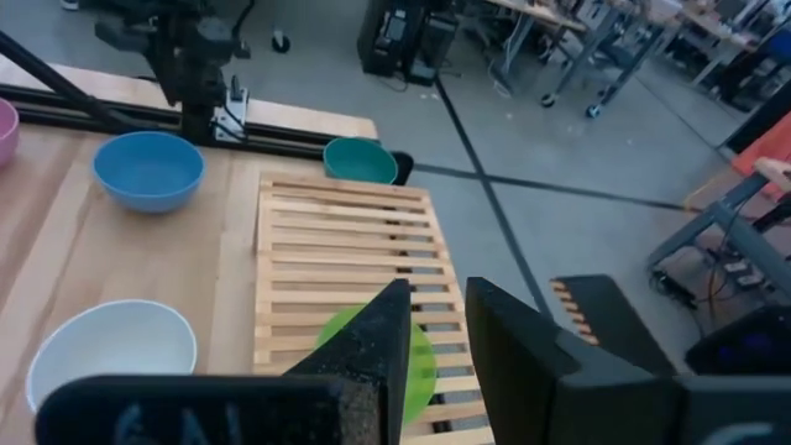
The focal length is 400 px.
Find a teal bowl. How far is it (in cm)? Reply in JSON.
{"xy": [359, 161], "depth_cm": 85.5}
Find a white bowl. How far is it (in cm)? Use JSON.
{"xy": [130, 338], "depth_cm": 48.2}
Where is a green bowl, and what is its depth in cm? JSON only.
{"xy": [422, 368], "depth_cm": 40.2}
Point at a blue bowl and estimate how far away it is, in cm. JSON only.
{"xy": [150, 165], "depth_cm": 66.1}
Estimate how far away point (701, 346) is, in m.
2.01
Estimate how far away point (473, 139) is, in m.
2.86
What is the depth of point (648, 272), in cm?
244.7
